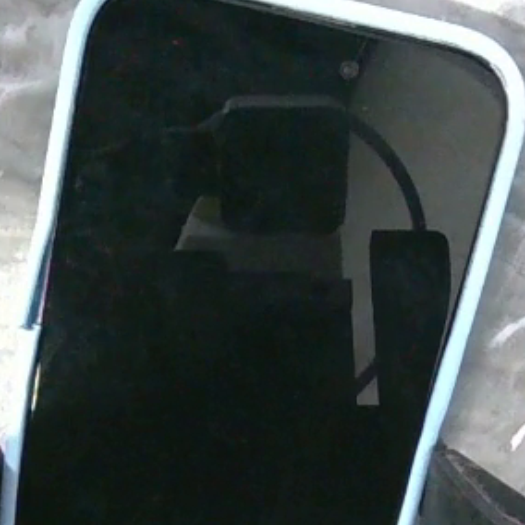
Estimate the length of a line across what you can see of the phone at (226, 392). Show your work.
Real size ~ 7.3 cm
Opposite edges: (30, 346), (435, 441)
Apparent size = sqrt((435 - 30)**2 + (441 - 346)**2) = 416 px
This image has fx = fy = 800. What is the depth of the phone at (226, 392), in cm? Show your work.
Depth = focal length * real size / apparent size = 800 * 7.3 / 416 = 14.0 cm
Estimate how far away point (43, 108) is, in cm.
16.7
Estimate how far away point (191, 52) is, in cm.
12.7
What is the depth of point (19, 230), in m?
0.173
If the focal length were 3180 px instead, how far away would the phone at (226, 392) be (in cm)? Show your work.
Depth = focal length * real size / apparent size = 3180 * 7.3 / 416 = 55.8 cm
